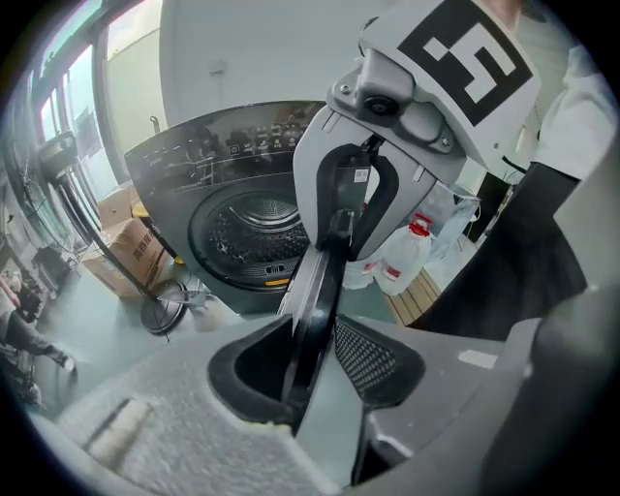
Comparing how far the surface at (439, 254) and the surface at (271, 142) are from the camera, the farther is the surface at (439, 254).
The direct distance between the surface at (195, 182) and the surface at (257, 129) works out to 172 mm.
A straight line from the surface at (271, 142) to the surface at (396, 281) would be 908 mm long.
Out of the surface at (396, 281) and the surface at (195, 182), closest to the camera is the surface at (195, 182).
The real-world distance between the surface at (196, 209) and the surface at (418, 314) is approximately 1212 mm.
